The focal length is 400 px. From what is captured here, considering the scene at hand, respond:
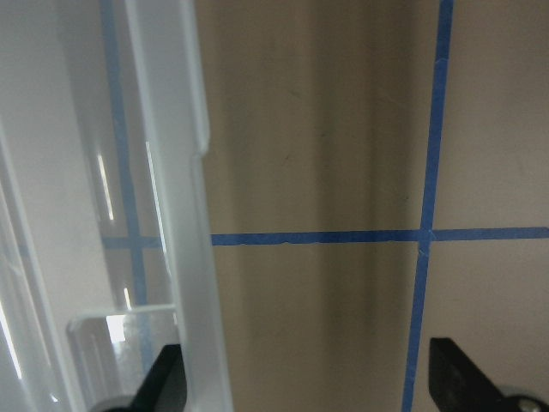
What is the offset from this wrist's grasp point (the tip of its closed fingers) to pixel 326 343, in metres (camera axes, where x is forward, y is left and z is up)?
(0.195, -0.031, -0.065)

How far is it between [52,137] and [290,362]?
0.889 ft

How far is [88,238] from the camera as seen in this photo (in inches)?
12.56

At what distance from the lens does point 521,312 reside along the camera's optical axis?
35.1 cm

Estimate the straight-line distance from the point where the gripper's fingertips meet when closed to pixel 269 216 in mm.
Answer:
168

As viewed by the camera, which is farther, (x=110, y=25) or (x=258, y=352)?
(x=258, y=352)

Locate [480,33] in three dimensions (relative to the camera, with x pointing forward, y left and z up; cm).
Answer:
(28.5, -14.5, 12.3)

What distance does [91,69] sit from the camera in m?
0.284

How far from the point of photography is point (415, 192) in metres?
0.318

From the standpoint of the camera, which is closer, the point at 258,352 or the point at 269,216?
the point at 269,216

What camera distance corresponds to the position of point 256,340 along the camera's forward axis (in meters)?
0.351

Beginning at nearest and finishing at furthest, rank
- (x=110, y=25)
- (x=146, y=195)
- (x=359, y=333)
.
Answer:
1. (x=110, y=25)
2. (x=146, y=195)
3. (x=359, y=333)

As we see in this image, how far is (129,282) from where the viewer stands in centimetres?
33.1

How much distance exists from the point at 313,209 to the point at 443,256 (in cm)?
11.9

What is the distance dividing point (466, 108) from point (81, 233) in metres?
0.316

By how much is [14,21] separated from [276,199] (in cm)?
22.4

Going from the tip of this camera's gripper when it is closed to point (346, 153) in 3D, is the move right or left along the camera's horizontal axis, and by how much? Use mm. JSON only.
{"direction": "right", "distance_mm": 41}

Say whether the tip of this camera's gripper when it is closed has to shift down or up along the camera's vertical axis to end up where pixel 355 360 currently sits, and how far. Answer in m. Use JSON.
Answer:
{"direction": "down", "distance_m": 0.082}

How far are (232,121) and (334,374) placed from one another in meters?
0.244

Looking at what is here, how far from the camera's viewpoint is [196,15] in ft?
0.907

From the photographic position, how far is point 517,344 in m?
0.361

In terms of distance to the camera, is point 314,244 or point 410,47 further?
point 314,244

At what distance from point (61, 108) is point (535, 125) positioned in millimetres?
359

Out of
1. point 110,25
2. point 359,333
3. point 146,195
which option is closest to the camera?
point 110,25

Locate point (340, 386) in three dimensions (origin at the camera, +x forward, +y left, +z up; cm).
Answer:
(36.8, -5.7, -17.0)

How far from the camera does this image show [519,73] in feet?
0.964

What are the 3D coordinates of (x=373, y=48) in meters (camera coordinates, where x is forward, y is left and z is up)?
(0.286, -0.068, 0.112)
